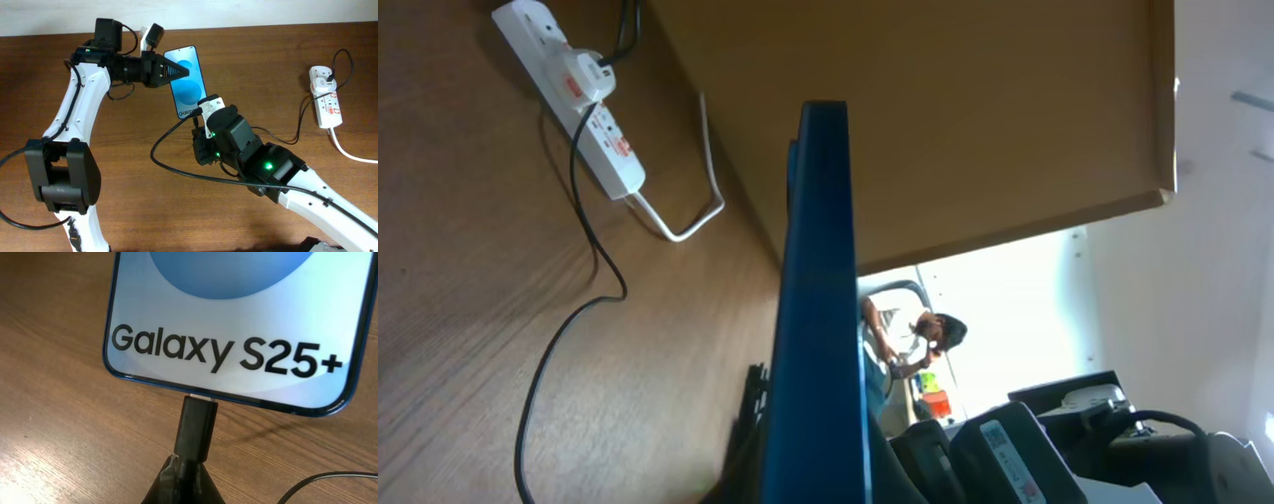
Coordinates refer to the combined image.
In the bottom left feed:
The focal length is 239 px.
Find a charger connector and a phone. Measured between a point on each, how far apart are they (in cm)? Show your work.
Charger connector: pixel (197, 425), depth ≈ 8.2 cm
Phone: pixel (234, 315), depth ≈ 6.7 cm
Difference in the image plane ≈ 3.5 cm
Depth difference = 8.2 - 6.7 = 1.5 cm
Straight-line distance = √(difference in the image plane² + depth difference²) = √(3.5² + 1.5²) = 3.8 cm
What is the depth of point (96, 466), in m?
0.333
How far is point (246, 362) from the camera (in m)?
0.065
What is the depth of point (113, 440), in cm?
34.1
